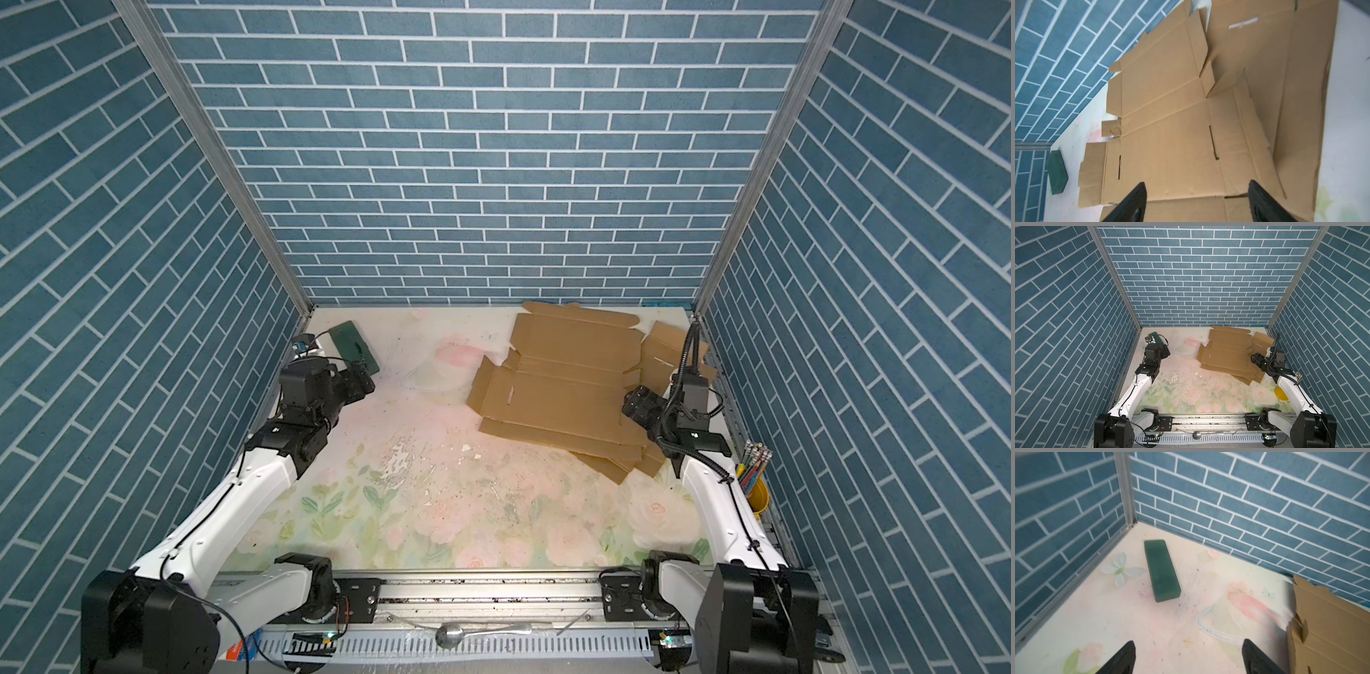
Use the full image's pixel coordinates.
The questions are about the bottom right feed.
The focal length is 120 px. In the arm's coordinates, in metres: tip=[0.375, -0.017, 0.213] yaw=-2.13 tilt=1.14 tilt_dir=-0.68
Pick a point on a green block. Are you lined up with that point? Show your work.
Green block: at (1162, 571)
Going straight down, the gripper lands at: (1161, 665)
Error right in the picture ≈ -0.024 m
Error up in the picture ≈ 0.203 m
Picture right, in the arm's axes = (cos(yaw), sin(yaw)) = (cos(-2.13), sin(-2.13)) = (-0.531, -0.848)
Picture up, in the arm's axes = (-sin(yaw), cos(yaw)) = (0.848, -0.531)
Move = error right · picture right + error up · picture up = -0.024 · (-0.531, -0.848) + 0.203 · (0.848, -0.531) = (0.185, -0.087) m
Target = tip + move = (0.375, -0.017) + (0.185, -0.087) = (0.560, -0.104) m
Length of the move = √(0.185² + (-0.087)²) = 0.204 m
Lined up (within 0.02 m)? 0.204 ≥ 0.02, so no
